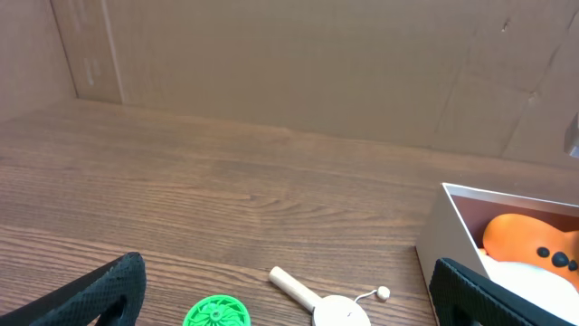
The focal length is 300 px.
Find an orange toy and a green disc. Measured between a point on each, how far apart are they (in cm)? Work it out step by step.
Orange toy: at (521, 239), depth ≈ 28.5 cm
Green disc: at (220, 311), depth ≈ 23.3 cm
Gap across the image ≈ 28.6 cm
Depth gap = 28.5 − 23.3 = 5.2 cm
Straight-line distance = √(gap across the image² + depth gap²) = √(28.6² + 5.2²) = 29.1 cm
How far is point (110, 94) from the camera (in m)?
0.63
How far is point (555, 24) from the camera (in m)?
0.48
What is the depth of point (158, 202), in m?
0.37
